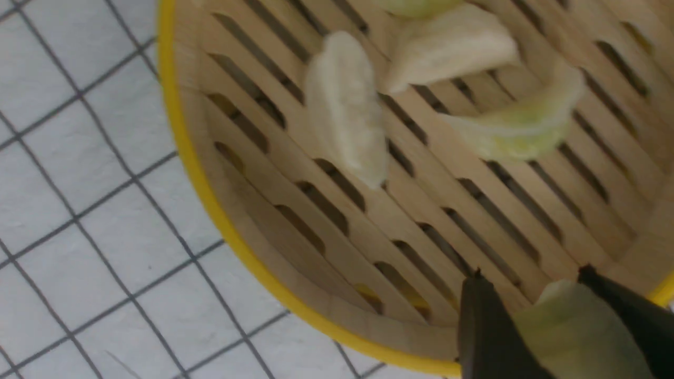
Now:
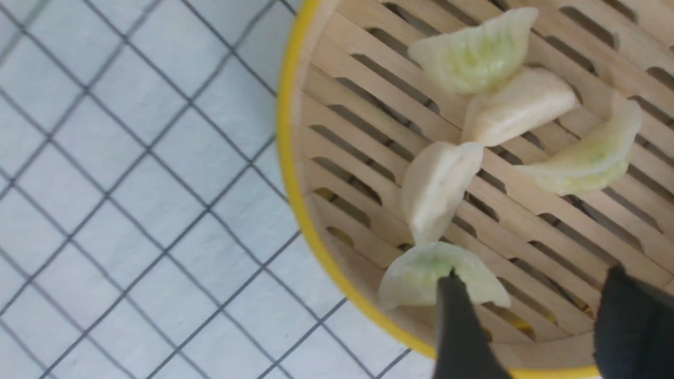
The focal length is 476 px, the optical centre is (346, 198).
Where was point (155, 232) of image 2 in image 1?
[8, 110]
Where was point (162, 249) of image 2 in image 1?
[14, 133]
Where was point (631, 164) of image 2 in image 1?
[566, 142]
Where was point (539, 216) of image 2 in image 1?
[459, 180]
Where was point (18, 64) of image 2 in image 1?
out of view
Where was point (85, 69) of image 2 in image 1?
out of view
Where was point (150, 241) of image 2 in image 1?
[3, 122]
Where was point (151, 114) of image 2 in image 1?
out of view
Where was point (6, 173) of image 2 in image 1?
out of view
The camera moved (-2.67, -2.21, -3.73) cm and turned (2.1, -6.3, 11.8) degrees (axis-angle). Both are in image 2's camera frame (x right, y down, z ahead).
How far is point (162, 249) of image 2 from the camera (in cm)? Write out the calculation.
In image 1: (14, 133)
Lens distortion: small
Corrected for the turn = (14, 133) rotated by (-2.1, 6.3, -11.8) degrees = (83, 214)
Parallax in x = 83 - 162 = -79 px
Pixels from centre = 83 - 346 = -263 px
Depth = (focal length × move right - pixels from centre × move ahead) / parallax = (476 × (-2.67) - (-263) × (-3.73)) / (-79) = (-1270.92 - 980.99) / (-79) = -2251.91 / (-79) = 28.5 cm
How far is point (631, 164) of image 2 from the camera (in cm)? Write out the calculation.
In image 1: (566, 142)
Lens distortion: small
Corrected for the turn = (566, 142) rotated by (-2.1, 6.3, -11.8) degrees = (616, 105)
Parallax in y = 105 - 164 = -59 px
Pixels from centre = 105 - 198 = -93 px
Depth = (focal length × move down - pixels from centre × move ahead) / parallax = (476 × (-2.21) - (-93) × (-3.73)) / (-59) = (-1051.96 - 346.89) / (-59) = -1398.85 / (-59) = 23.7 cm
